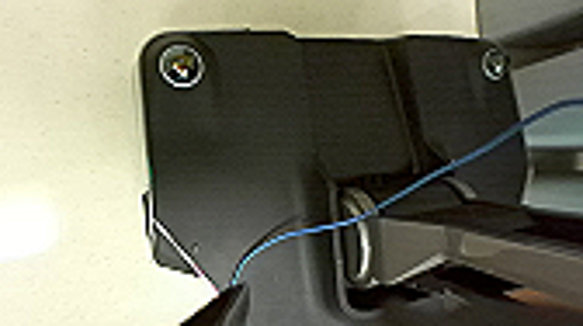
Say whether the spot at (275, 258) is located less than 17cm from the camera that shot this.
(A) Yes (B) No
(B) No
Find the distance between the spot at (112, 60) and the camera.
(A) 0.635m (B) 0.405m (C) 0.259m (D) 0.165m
(A) 0.635m
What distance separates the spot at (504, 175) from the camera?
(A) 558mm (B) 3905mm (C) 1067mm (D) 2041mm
(A) 558mm
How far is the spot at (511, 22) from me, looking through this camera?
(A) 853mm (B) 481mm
(A) 853mm
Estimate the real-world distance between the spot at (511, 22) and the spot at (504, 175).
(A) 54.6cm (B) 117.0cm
(A) 54.6cm
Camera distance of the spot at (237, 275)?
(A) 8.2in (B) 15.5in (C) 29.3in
(B) 15.5in
